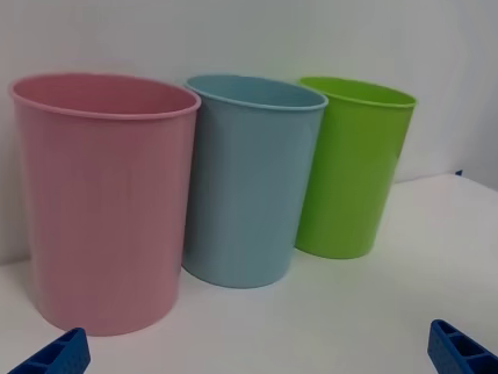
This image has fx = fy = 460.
(1) depth from camera for the light blue bin at <252, 156>
I need it in cm. Number only.
Solution: 47.3
(2) The light blue bin at <252, 156> to the pink bin at <107, 185>, how far in cm? Number only.
Solution: 15.7
(3) Does the pink bin at <107, 185> surpass 30 cm in width?
Solution: No
